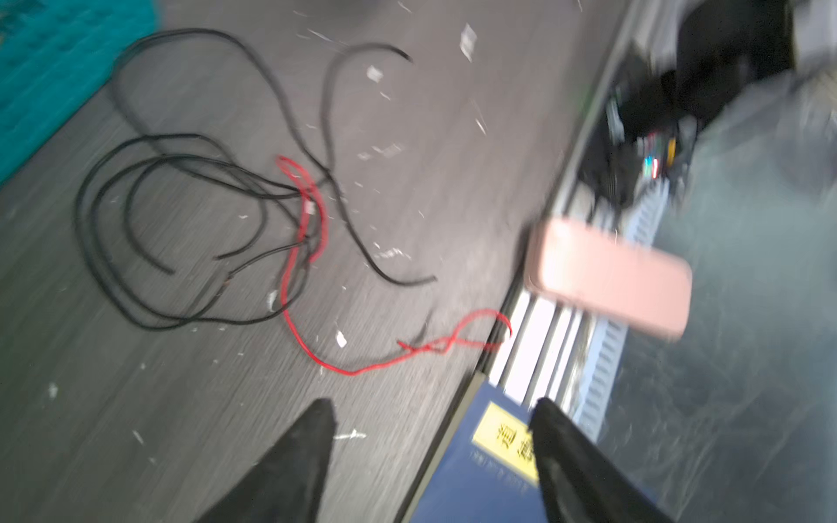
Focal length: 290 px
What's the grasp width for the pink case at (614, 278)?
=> A gripper closing on the pink case at (614, 278) needs an opening of about 7.4 cm.
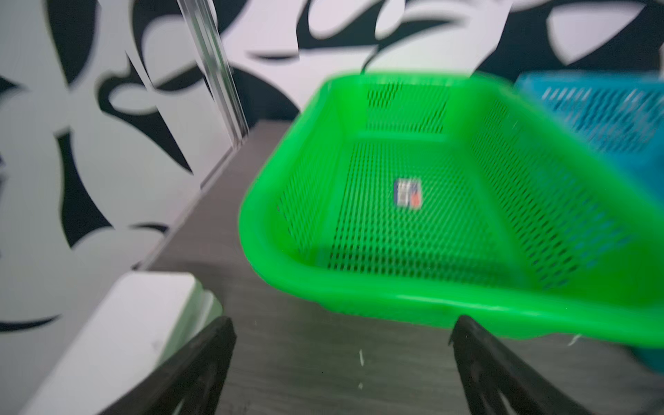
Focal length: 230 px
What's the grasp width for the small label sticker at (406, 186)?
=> A gripper closing on the small label sticker at (406, 186) needs an opening of about 3.6 cm.
